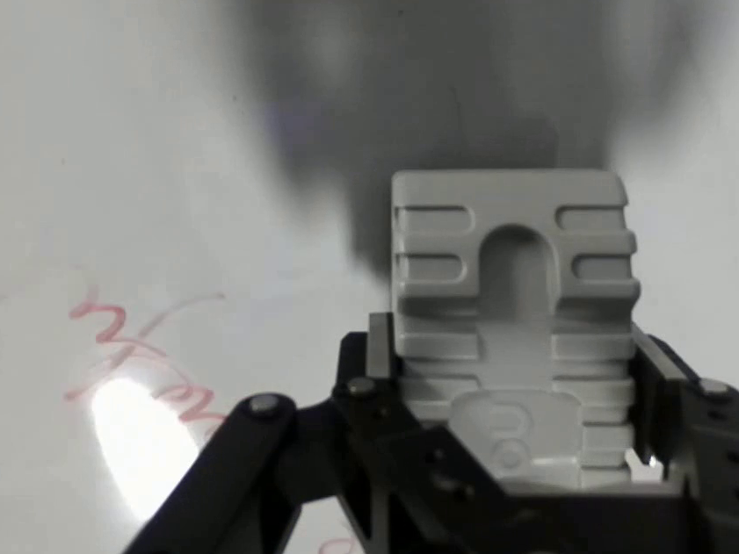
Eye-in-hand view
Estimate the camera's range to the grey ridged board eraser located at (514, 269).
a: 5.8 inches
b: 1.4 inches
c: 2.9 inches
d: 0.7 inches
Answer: a
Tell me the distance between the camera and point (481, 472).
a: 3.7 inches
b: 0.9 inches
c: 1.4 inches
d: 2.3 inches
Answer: a
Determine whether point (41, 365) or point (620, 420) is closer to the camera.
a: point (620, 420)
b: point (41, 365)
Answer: a
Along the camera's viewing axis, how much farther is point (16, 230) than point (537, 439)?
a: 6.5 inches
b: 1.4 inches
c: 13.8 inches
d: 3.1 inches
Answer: b
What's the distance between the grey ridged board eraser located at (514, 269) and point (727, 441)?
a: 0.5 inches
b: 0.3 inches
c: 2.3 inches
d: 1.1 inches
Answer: c
